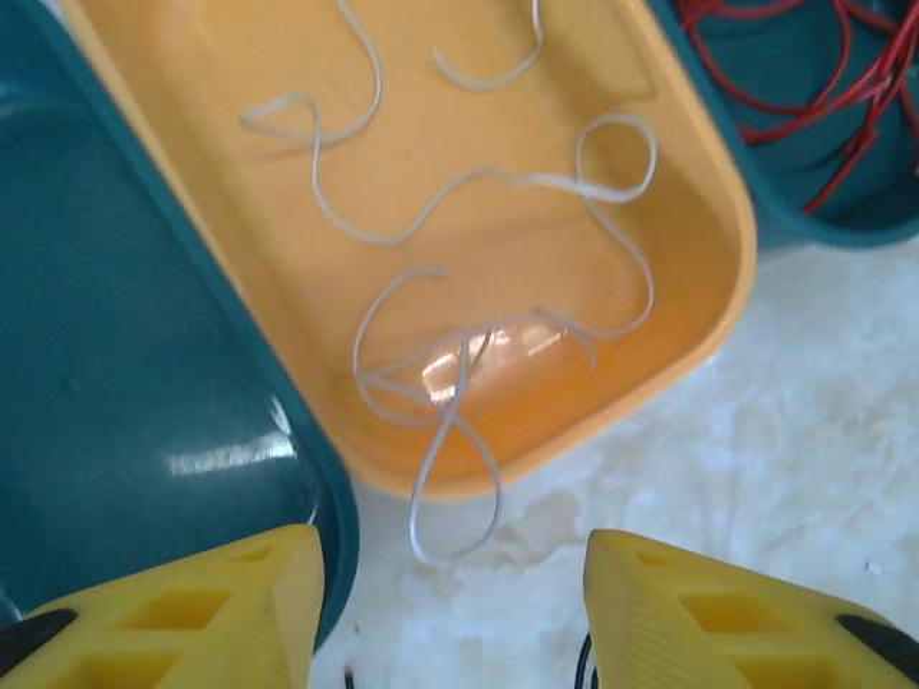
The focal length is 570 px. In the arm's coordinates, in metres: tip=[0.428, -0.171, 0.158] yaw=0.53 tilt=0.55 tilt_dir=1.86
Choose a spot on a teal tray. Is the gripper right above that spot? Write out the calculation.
Teal tray: pixel (144, 359)
Where the gripper would land: (415, 481)
Offset right in the picture ≈ -0.102 m
Offset up in the picture ≈ 0.039 m
Picture right, in the arm's axes = (cos(yaw), sin(yaw)) = (cos(0.53), sin(0.53)) = (0.863, 0.506)
Picture up, in the arm's axes = (-sin(yaw), cos(yaw)) = (-0.506, 0.863)
Move = offset right × picture right + offset up × picture up = -0.102 × (0.863, 0.506) + 0.039 × (-0.506, 0.863) = (-0.108, -0.018) m
Target = tip + move = (0.428, -0.171) + (-0.108, -0.018) = (0.320, -0.189) m
Length of the move = √((-0.108)² + (-0.018)²) = 0.109 m
Lined up (within 0.02 m)? 0.109 ≥ 0.02, so no
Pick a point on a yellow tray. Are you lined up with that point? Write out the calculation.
Yellow tray: pixel (689, 172)
Where the gripper would land: (415, 481)
Offset right in the picture ≈ 0.096 m
Offset up in the picture ≈ 0.105 m
Picture right, in the arm's axes = (cos(yaw), sin(yaw)) = (cos(0.53), sin(0.53)) = (0.863, 0.506)
Picture up, in the arm's axes = (-sin(yaw), cos(yaw)) = (-0.506, 0.863)
Move = offset right × picture right + offset up × picture up = 0.096 × (0.863, 0.506) + 0.105 × (-0.506, 0.863) = (0.030, 0.139) m
Target = tip + move = (0.428, -0.171) + (0.030, 0.139) = (0.458, -0.032) m
Length of the move = √(0.030² + 0.139²) = 0.142 m
Lined up (within 0.02 m)? 0.142 ≥ 0.02, so no
